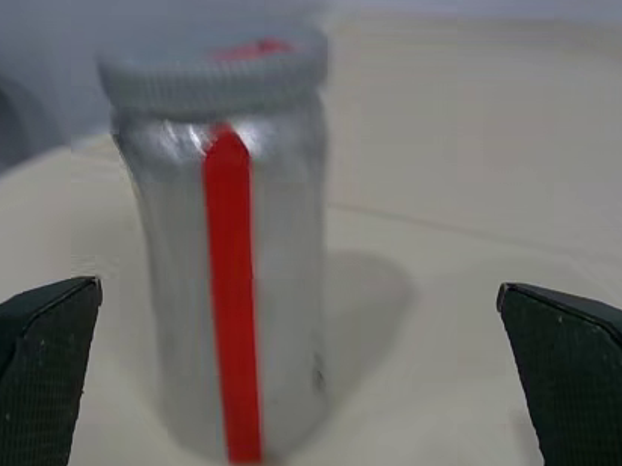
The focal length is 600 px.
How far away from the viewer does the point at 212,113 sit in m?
0.126

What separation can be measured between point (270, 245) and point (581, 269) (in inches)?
6.19

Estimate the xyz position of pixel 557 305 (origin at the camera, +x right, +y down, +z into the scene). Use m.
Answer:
(0.036, 0.011, 0.089)

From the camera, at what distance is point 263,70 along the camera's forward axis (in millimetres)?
124

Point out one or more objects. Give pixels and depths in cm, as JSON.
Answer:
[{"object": "jar", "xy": [230, 302], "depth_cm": 14.1}]

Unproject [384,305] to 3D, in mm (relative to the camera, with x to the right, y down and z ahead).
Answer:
(26, 27, 221)

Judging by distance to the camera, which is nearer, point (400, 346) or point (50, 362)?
point (50, 362)

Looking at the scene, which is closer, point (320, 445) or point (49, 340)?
point (49, 340)

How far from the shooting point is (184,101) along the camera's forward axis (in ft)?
0.408

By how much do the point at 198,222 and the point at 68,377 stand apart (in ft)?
0.177

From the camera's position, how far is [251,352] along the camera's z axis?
0.491 ft

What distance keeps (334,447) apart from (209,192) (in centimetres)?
7.8

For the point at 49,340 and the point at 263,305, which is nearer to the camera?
the point at 49,340

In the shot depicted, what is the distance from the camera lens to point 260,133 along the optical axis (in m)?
0.129

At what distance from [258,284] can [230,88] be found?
0.151 feet

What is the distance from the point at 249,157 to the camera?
12.9cm

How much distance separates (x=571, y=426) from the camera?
83mm

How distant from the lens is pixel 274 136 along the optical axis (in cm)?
13.0
